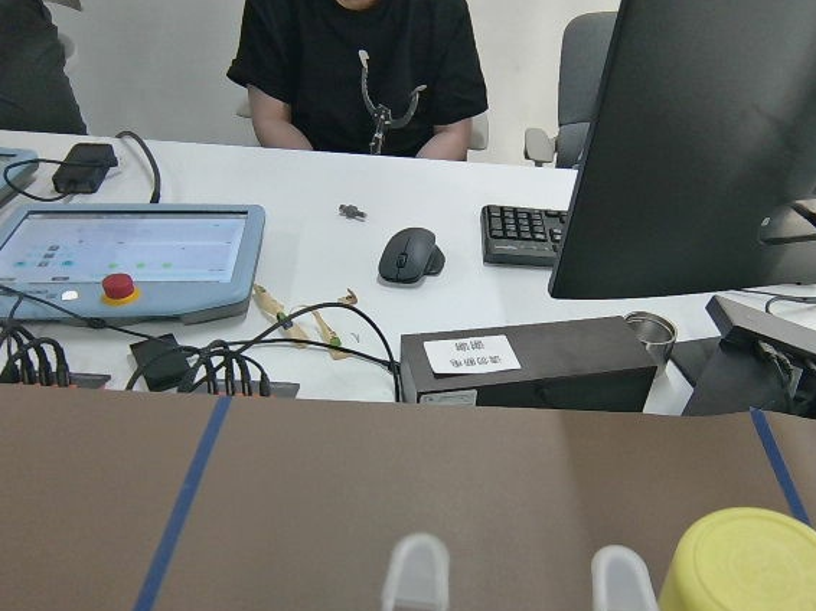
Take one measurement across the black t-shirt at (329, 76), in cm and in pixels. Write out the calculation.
Actual size ≈ 54.3 cm
Edge pixels: (228, 76), (482, 76)
Apparent size = 482 - 228 = 254 px
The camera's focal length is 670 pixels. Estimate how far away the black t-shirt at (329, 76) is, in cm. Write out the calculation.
Distance from the camera = focal length * actual size / apparent size = 670 * 54.3 / 254 = 143.2 cm
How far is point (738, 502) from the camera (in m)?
0.447
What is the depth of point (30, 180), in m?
0.911
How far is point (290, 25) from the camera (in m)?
1.320
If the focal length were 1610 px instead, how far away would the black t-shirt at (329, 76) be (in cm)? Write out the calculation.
Distance from the camera = focal length * actual size / apparent size = 1610 * 54.3 / 254 = 344.2 cm
